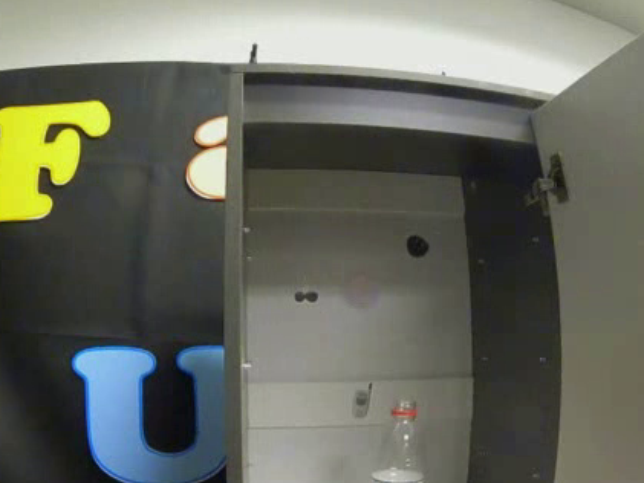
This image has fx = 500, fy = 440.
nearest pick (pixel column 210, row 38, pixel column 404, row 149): Pixel column 404, row 149
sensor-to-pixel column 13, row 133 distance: 0.86 m
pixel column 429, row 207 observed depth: 0.77 m
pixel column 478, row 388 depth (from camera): 0.68 m
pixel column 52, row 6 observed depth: 1.01 m
